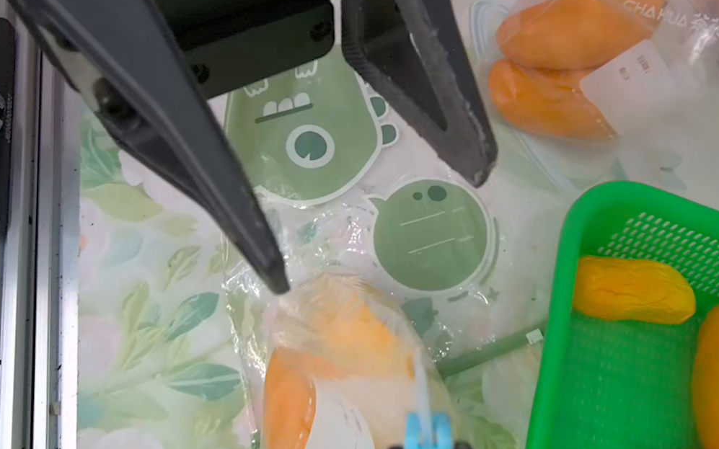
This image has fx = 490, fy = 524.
> camera to point (508, 210) distance pls
[inches]
18.2
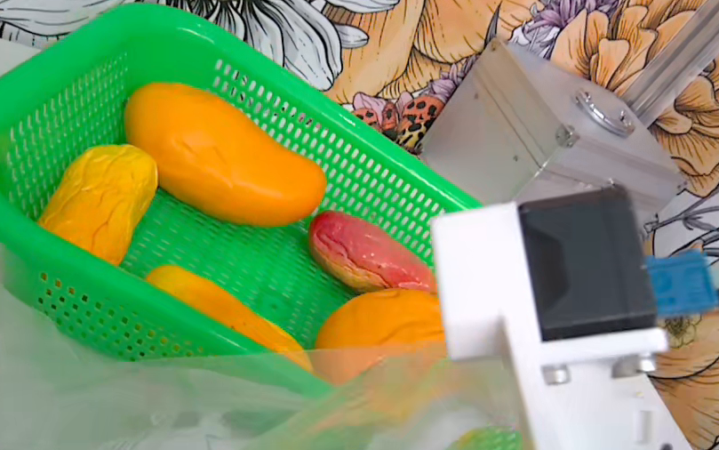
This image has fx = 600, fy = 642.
> camera to point (218, 161) distance pls
[inches]
17.3
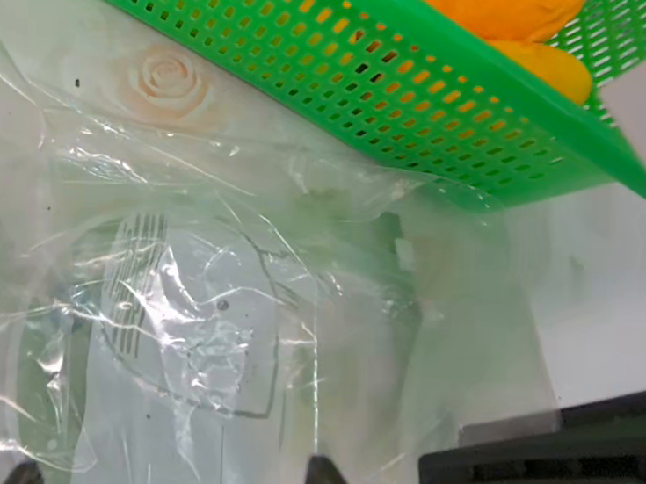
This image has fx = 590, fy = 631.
> camera to point (176, 279) distance pls
[inches]
8.5
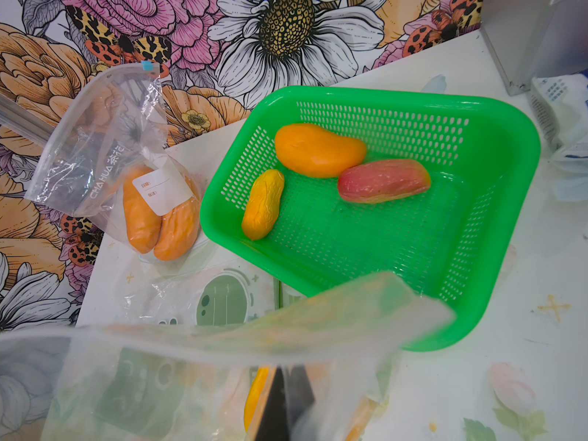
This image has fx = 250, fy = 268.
> camera to point (308, 417) distance pls
[inches]
2.7
